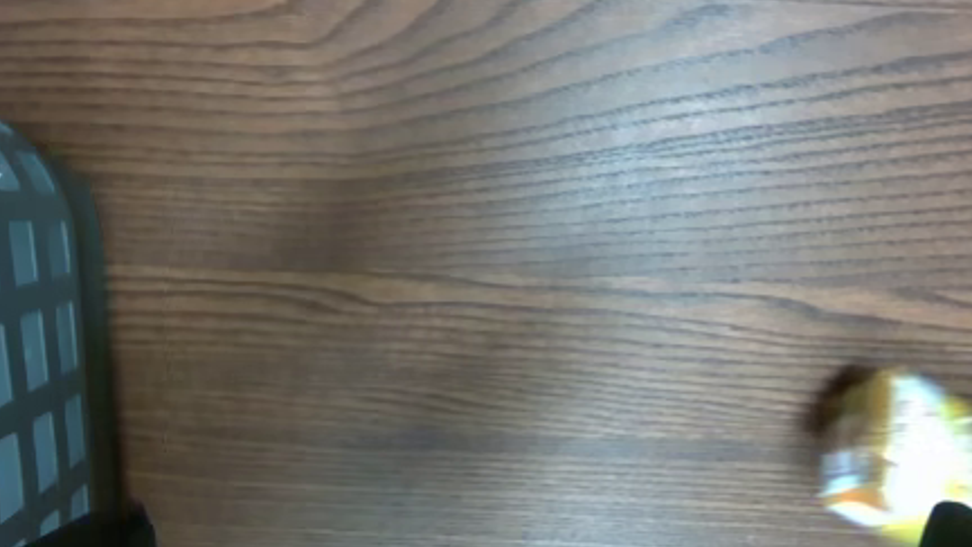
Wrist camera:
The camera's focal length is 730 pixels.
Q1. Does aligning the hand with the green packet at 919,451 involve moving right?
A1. Yes.

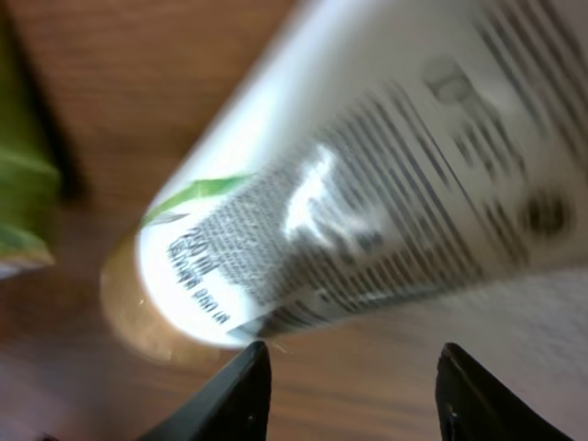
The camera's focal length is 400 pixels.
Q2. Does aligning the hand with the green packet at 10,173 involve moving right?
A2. No.

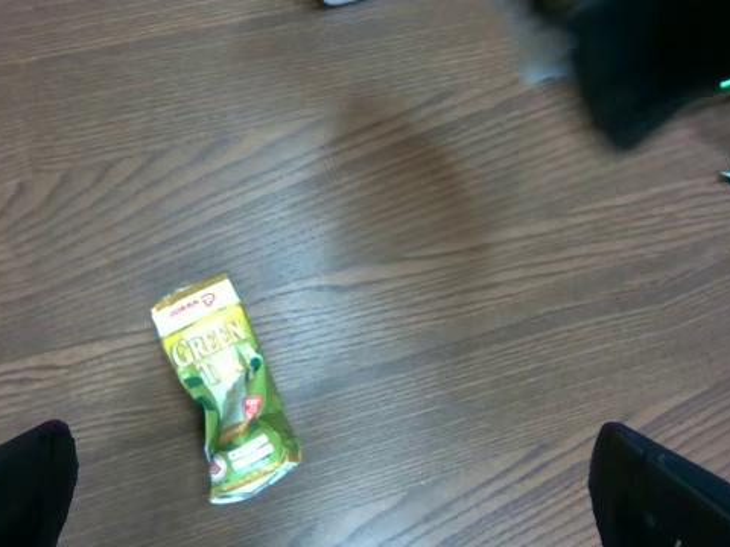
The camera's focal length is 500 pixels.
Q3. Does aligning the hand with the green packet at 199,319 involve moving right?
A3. No.

